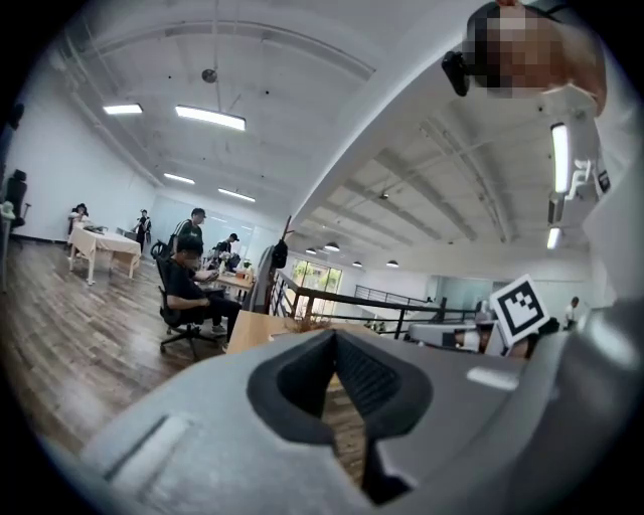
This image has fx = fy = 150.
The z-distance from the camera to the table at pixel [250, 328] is 0.84 m.
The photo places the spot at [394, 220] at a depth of 5.45 m.
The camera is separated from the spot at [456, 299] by 5.40 m.
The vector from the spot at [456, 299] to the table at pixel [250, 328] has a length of 7.75 m.
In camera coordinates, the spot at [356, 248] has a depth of 8.00 m.
